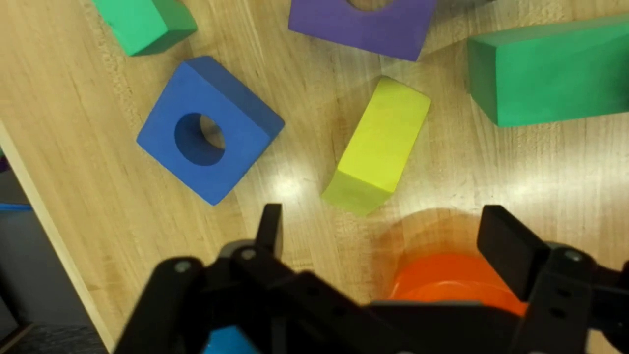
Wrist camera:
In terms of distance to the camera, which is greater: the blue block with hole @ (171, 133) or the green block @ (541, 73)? The blue block with hole.
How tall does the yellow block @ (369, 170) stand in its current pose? 5.3 centimetres.
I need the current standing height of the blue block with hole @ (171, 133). 3.8 centimetres.
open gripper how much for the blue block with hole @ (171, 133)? 7.7 centimetres.
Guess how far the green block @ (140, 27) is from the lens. 23.0 centimetres.
